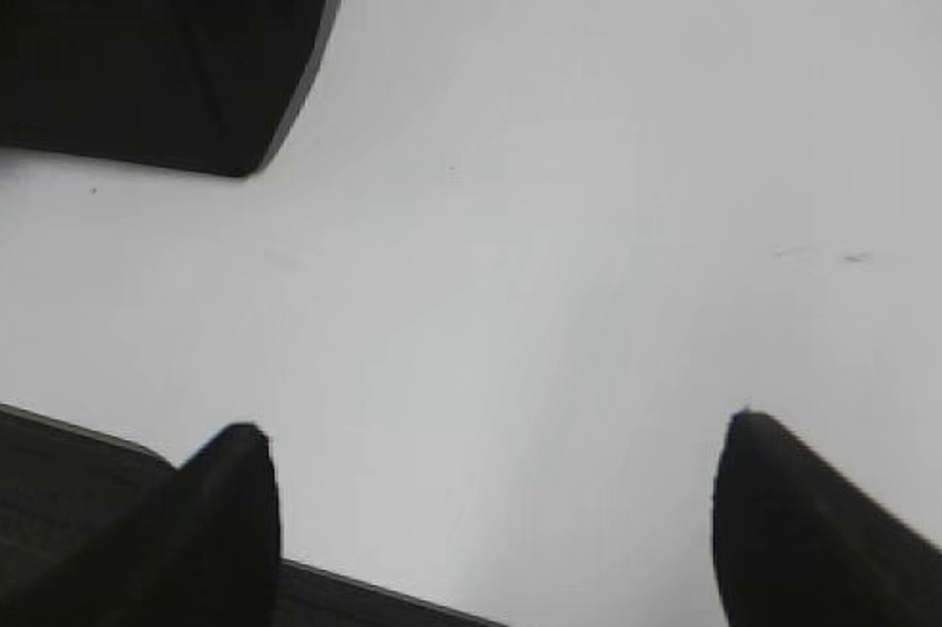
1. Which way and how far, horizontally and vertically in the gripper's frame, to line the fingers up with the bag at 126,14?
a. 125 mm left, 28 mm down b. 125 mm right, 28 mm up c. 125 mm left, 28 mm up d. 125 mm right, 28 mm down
c. 125 mm left, 28 mm up
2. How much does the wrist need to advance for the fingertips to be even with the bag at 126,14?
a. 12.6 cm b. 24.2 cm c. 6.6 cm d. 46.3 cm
b. 24.2 cm
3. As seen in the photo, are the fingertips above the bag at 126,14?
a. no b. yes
a. no
